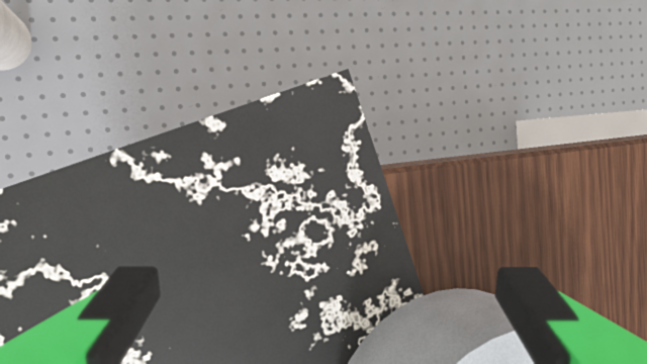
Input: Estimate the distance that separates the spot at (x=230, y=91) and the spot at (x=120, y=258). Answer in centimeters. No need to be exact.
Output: The vector from the spot at (x=230, y=91) to the spot at (x=120, y=258) has a length of 75 cm.
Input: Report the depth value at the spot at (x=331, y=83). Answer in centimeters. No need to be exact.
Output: The camera depth at the spot at (x=331, y=83) is 19 cm.
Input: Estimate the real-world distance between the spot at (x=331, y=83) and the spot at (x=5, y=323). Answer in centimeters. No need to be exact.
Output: The real-world distance between the spot at (x=331, y=83) and the spot at (x=5, y=323) is approximately 13 cm.
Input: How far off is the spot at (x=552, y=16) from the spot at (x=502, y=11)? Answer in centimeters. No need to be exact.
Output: The distance of the spot at (x=502, y=11) from the spot at (x=552, y=16) is about 12 cm.
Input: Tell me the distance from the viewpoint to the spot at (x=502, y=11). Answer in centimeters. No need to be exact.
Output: In this image, the depth of the spot at (x=502, y=11) is roughly 106 cm.
